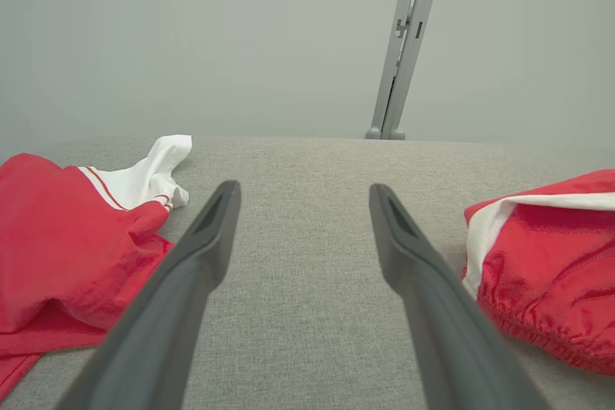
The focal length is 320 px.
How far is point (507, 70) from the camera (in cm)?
78.5
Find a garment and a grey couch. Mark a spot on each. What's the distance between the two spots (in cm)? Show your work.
Garment: pixel (590, 280), depth ≈ 18.8 cm
Grey couch: pixel (304, 358), depth ≈ 19.7 cm
Offset across the image ≈ 17.9 cm
Depth offset = 19.7 - 18.8 = 0.9 cm
Total distance = √(offset across the image² + depth offset²) = √(17.9² + 0.9²) = 17.9 cm
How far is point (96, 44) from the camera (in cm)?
67.5
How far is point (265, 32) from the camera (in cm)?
69.9
